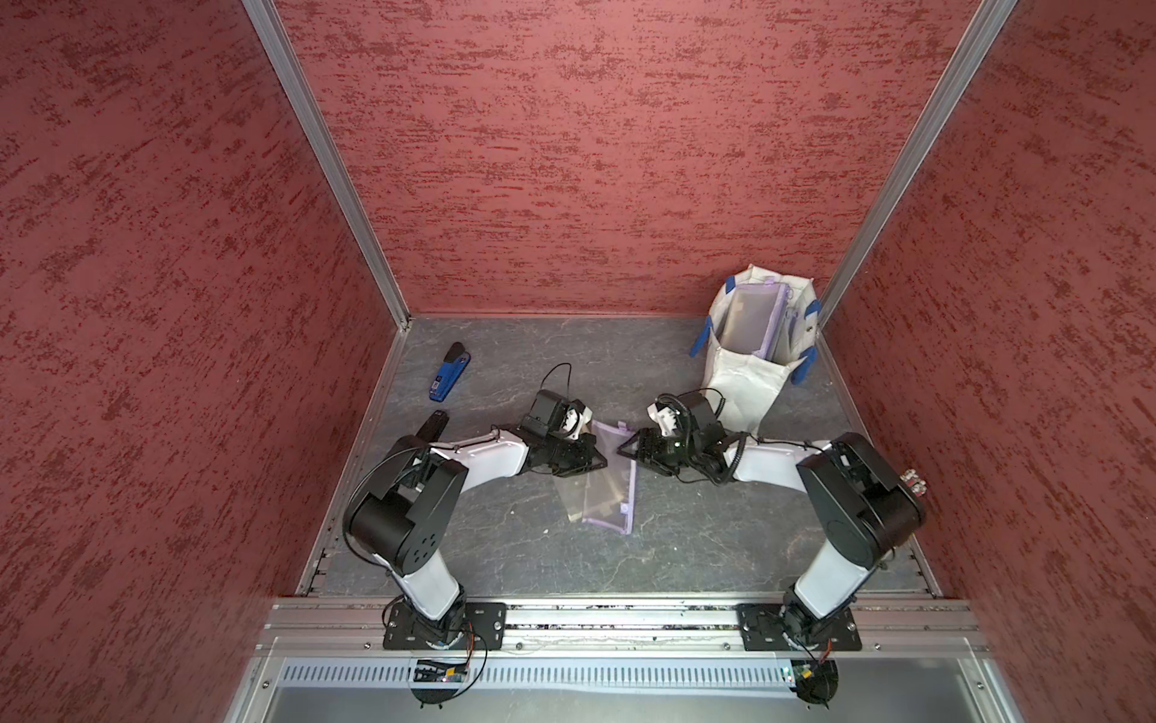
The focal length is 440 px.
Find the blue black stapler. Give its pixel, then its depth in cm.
(457, 358), 111.9 cm
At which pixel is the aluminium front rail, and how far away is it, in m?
(890, 626), 0.769 m
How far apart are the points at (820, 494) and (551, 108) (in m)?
0.788
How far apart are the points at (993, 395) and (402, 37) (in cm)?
117.5
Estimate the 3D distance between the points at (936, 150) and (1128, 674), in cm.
86.4
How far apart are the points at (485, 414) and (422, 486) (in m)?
0.501
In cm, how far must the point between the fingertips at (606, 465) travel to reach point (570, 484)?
9.4
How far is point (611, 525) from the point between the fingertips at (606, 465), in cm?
11.6
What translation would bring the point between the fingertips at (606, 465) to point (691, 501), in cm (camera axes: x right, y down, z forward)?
17.6, 7.7, 0.7
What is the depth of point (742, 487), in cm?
92.3
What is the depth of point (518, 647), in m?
0.737
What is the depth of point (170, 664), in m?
0.584
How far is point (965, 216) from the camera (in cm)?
79.0
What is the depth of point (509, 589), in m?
0.794
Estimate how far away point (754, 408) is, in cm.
93.6
